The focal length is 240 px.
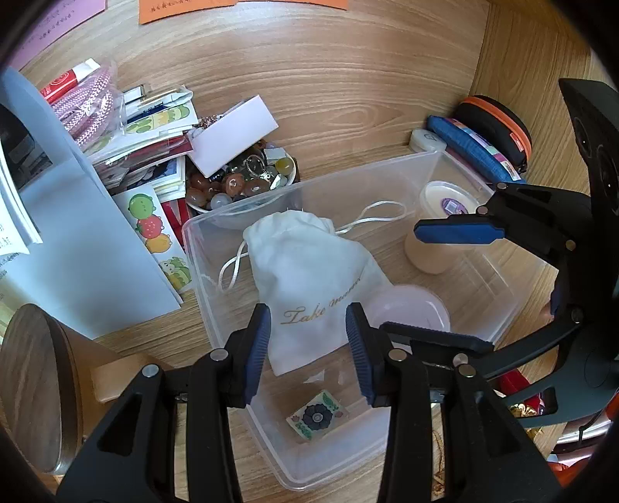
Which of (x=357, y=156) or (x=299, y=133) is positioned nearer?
(x=299, y=133)

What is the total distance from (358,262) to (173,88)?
188mm

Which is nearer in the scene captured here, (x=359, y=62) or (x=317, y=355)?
(x=317, y=355)

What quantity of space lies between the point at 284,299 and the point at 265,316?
0.027 meters

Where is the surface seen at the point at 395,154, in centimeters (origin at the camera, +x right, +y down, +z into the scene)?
(13.3, -15.0, 32.8)

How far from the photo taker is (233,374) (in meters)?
0.071

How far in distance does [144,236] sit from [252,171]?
3.82 inches

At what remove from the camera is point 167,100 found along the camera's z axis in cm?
11.3

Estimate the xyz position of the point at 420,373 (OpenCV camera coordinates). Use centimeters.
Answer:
(3.6, 3.9, 6.3)

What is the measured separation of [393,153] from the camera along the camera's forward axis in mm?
329

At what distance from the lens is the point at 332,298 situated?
0.141m

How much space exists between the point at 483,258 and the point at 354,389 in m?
0.203

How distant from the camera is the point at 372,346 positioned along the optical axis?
0.083m

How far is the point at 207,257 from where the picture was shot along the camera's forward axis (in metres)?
0.150

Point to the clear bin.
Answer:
(201, 248)

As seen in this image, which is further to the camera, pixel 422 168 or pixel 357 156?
pixel 357 156

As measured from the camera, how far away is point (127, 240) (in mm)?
112

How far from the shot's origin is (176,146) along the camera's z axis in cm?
11.8
